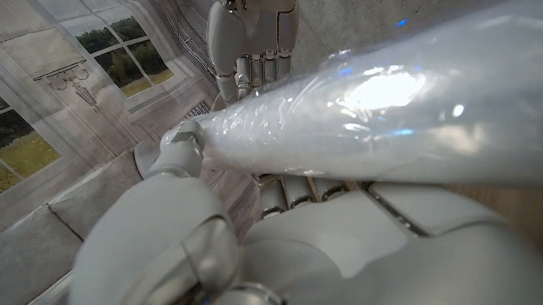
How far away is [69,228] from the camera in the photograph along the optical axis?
1.417ft

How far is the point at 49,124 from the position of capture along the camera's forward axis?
0.45 m

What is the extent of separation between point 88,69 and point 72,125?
0.476ft

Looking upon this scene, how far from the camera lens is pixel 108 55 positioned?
53.9cm

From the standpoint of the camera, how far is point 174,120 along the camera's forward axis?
0.60 m

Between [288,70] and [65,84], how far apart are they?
568mm

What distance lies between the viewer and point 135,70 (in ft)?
1.89

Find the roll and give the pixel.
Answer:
(387, 126)

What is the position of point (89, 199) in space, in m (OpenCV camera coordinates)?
(-0.439, 0.104, 0.460)

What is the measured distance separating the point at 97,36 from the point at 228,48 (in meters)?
0.56

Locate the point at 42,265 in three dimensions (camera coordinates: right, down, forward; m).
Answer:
(-0.476, 0.215, 0.392)

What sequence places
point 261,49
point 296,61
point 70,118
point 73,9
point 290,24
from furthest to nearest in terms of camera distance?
point 296,61 → point 73,9 → point 70,118 → point 261,49 → point 290,24

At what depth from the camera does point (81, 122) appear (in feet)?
1.56

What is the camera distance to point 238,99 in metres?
0.27

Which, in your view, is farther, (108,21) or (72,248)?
(108,21)

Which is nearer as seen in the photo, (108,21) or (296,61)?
(108,21)

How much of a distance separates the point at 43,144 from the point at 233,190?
450 mm

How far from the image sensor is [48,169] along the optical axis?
1.430ft
